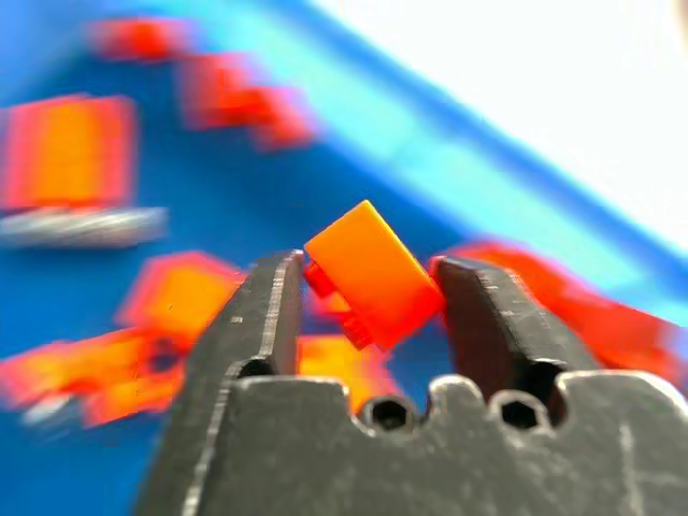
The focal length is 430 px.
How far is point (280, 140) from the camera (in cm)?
20.6
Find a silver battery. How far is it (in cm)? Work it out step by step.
Position in the image: (127, 226)
Edges: (83, 211), (84, 247)
Size in pixels = sqrt((84 - 83)^2 + (247 - 211)^2) = 36 px
Physical size ≈ 1.5 cm
Depth = focal length * physical size / size in pixels = 430 * 1.5 / 36 = 17.9 cm
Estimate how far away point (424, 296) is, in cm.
9.8
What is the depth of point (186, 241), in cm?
18.4
